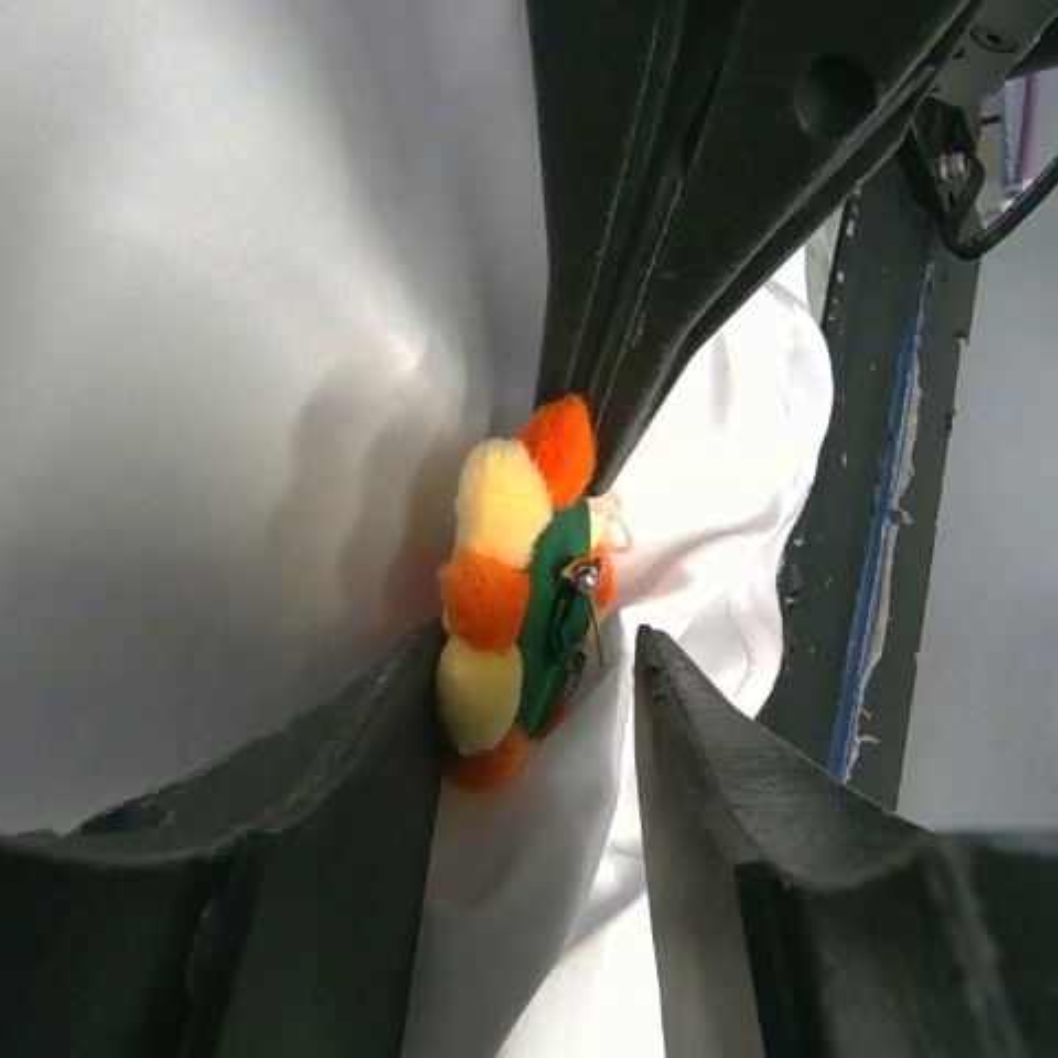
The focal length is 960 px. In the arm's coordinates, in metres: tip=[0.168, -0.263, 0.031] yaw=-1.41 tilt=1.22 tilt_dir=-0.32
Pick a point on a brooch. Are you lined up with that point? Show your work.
Brooch: at (508, 552)
Where the gripper would land if it went straight down: (540, 646)
Offset right in the image: about -0.019 m
Offset up in the image: about 0.012 m
Image right, in the arm's axes = (cos(yaw), sin(yaw)) = (cos(-1.41), sin(-1.41)) = (0.160, -0.987)
Image up, in the arm's axes = (-sin(yaw), cos(yaw)) = (0.987, 0.160)
Move = offset right * image right + offset up * image up = -0.019 * (0.160, -0.987) + 0.012 * (0.987, 0.160) = (0.009, 0.021) m
New position = tip + move = (0.168, -0.263) + (0.009, 0.021) = (0.177, -0.242) m
Distance to move = sqrt(0.009^2 + 0.021^2) = 0.023 m
Lined up (within 0.02 m)? 0.023 >= 0.02, so no
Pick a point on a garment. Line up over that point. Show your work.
Garment: at (45, 331)
Where the gripper would land if it went straight down: (540, 646)
Offset right in the image: about -0.068 m
Offset up in the image: about 0.036 m
Image right, in the arm's axes = (cos(yaw), sin(yaw)) = (cos(-1.41), sin(-1.41)) = (0.160, -0.987)
Image up, in the arm's axes = (-sin(yaw), cos(yaw)) = (0.987, 0.160)
Move = offset right * image right + offset up * image up = -0.068 * (0.160, -0.987) + 0.036 * (0.987, 0.160) = (0.025, 0.073) m
New position = tip + move = (0.168, -0.263) + (0.025, 0.073) = (0.193, -0.190) m
Distance to move = sqrt(0.025^2 + 0.073^2) = 0.077 m
Already lined up (within 0.02 m)? 0.077 >= 0.02, so no
